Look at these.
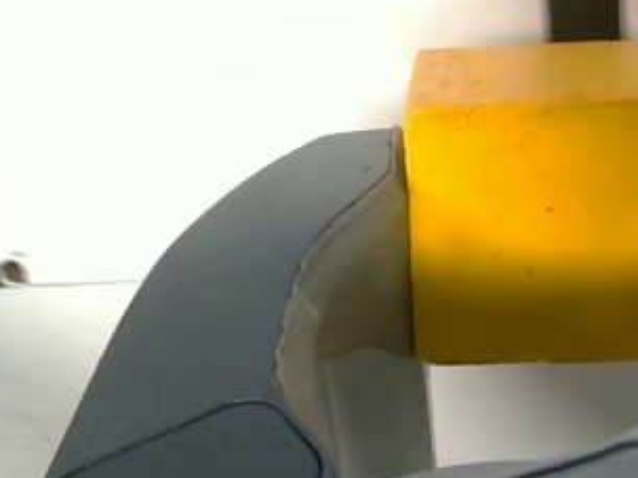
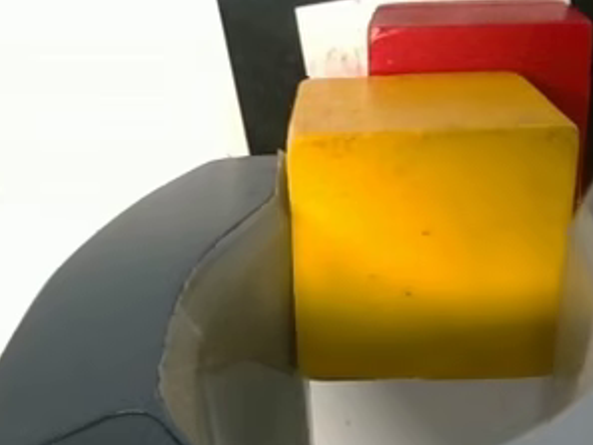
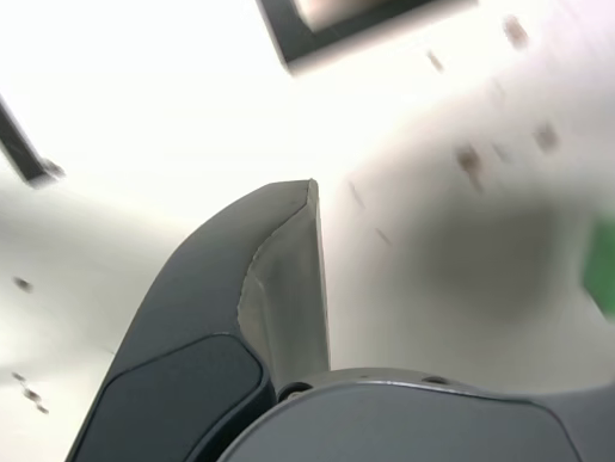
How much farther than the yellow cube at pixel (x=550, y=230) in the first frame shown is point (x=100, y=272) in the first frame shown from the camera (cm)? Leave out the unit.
15.1
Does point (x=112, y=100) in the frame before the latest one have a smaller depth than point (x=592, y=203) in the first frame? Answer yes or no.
No
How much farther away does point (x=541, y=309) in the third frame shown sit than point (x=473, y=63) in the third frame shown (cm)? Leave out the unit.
5.4
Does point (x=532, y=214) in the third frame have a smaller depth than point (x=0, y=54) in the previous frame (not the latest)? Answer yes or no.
No
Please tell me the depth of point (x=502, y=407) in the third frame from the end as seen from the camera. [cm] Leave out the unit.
24.6
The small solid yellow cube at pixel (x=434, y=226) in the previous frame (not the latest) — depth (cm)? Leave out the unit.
10.4
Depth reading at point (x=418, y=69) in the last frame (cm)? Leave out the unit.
23.4
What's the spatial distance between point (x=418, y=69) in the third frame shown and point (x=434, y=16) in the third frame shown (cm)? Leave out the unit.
2.5
